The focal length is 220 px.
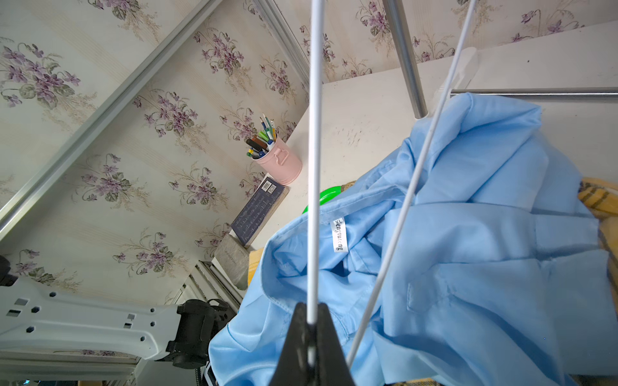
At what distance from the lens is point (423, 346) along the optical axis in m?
0.156

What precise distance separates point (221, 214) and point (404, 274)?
2.166ft

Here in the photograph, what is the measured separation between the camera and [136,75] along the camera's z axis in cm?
49.4

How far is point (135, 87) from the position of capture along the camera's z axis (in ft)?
1.622

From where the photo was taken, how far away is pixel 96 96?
18.92 inches

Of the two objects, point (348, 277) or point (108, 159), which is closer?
point (348, 277)

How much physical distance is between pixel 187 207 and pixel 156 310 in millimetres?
372

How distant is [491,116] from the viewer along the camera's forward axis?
0.631 ft

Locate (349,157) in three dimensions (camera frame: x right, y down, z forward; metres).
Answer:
(0.096, -0.081, 0.545)

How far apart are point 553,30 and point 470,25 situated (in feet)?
0.484

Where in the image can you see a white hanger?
(314,168)

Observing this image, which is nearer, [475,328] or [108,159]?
[475,328]

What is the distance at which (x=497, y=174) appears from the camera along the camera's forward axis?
17.9 centimetres

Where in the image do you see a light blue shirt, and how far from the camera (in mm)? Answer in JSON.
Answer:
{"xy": [469, 250], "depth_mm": 156}

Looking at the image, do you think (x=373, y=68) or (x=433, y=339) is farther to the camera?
(x=373, y=68)

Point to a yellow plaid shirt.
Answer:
[599,197]

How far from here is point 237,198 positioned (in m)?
0.745

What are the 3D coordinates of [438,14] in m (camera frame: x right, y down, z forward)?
(0.305, -0.396, 0.518)

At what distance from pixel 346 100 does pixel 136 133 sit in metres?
0.583

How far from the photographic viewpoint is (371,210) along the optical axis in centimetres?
22.9
